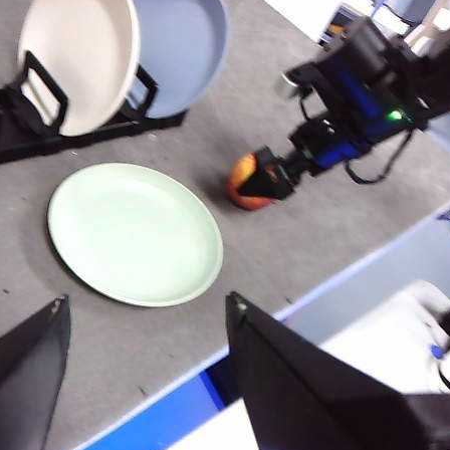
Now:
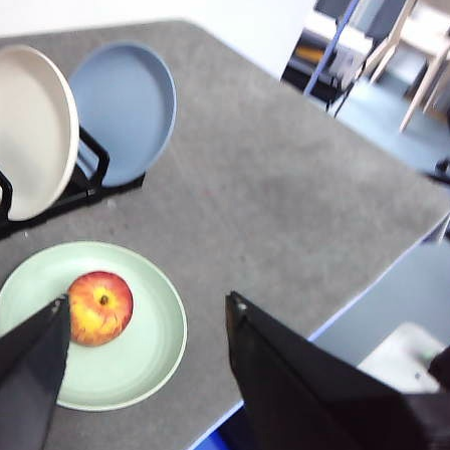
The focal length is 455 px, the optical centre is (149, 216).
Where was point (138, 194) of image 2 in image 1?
[177, 132]
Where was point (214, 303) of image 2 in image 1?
[245, 237]
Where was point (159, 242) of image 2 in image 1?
[196, 177]
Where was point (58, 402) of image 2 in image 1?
[105, 295]
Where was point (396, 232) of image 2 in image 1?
[418, 198]
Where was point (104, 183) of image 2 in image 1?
[149, 115]
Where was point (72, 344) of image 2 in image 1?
[116, 251]
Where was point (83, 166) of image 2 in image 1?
[130, 99]
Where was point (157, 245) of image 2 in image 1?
[194, 179]
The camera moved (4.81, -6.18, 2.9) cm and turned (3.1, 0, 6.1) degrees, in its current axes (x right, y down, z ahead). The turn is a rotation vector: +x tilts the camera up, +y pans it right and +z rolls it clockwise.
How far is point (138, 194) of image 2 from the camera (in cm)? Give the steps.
Match in image 1: (177, 132)
Lens distortion: small
Without the rotation = (177, 132) rotated by (-3.1, 0, -6.1) degrees = (169, 155)
Shift in y = 155 − 194 = -39 px
Pixels from centre = 155 − 216 = -61 px
Depth = (focal length × move down − pixels from centre × move ahead) ÷ shift = (455 × (-6.18) − (-61) × 2.9) ÷ (-39) = (-2811.9 − (-176.9)) ÷ (-39) = -2635 ÷ (-39) = 67.6 cm
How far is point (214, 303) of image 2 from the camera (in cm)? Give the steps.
Match in image 1: (245, 237)
Lens distortion: small
Without the rotation = (245, 237) rotated by (-3.1, 0, -6.1) degrees = (248, 251)
Shift in y = 251 − 303 = -52 px
Pixels from centre = 251 − 216 = 35 px
Depth = (focal length × move down − pixels from centre × move ahead) ÷ shift = (455 × (-6.18) − 35 × 2.9) ÷ (-52) = (-2811.9 − 101.5) ÷ (-52) = -2913.4 ÷ (-52) = 56.0 cm
